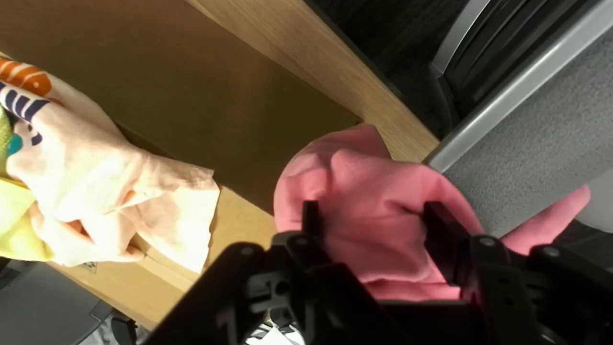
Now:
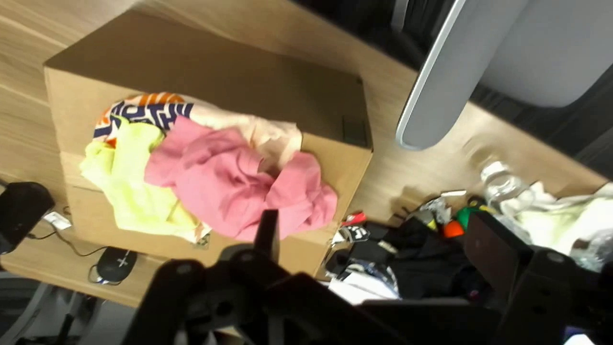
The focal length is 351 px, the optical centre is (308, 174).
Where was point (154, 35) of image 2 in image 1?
out of view
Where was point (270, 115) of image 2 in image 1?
[186, 146]
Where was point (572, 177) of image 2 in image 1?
hidden
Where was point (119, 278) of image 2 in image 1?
hidden
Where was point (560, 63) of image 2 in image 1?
out of view
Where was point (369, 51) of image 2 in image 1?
[383, 91]
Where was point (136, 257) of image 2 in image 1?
hidden
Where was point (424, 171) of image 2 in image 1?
hidden
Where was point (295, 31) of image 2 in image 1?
[293, 35]
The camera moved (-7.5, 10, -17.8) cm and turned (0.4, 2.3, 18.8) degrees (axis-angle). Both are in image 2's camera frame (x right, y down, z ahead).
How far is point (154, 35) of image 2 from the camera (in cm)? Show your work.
Same point in image 1: out of view, so can't triangulate
Depth by eye ≈ 60.2 cm
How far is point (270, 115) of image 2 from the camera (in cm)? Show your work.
Same point in image 1: (186, 146)
Lens distortion: small
With the camera's turn undone = (186, 146) rotated by (-0.4, -2.3, -18.8) degrees = (168, 192)
Disparity in x = 168 - 270 = -102 px
Pixels from centre = 168 - 308 = -140 px
Depth = (focal length × move right - pixels from centre × move ahead) / disparity = (351 × (-7.5) - (-140) × (-17.8)) / (-102) = (-2632.5 - 2492) / (-102) = -5124.5 / (-102) = 50.2 cm
